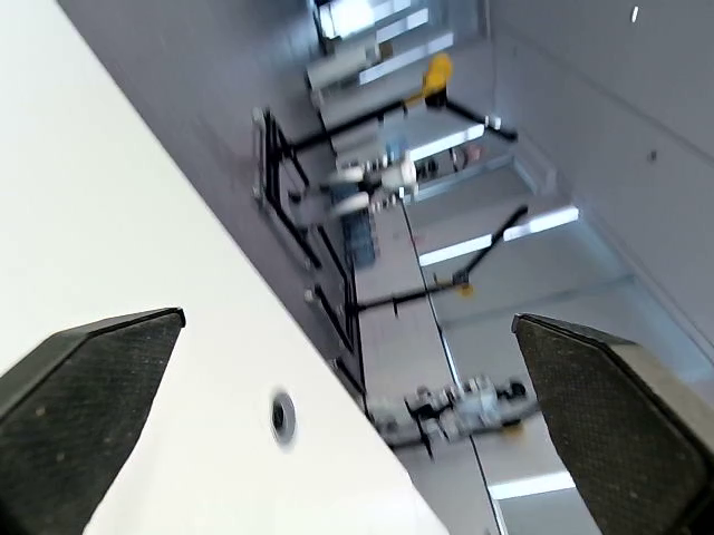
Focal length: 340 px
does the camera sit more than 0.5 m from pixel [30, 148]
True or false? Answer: False.
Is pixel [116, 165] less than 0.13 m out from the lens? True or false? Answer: False.
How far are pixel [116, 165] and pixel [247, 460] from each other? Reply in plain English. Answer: Estimated: 0.263 m.
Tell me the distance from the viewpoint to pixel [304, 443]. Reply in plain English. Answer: Roughly 0.410 m.
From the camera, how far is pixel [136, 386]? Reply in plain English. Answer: Its depth is about 0.079 m.
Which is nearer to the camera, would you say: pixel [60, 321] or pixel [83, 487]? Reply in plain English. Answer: Pixel [83, 487], I think.
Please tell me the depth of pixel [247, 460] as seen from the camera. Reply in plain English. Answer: 0.303 m from the camera.
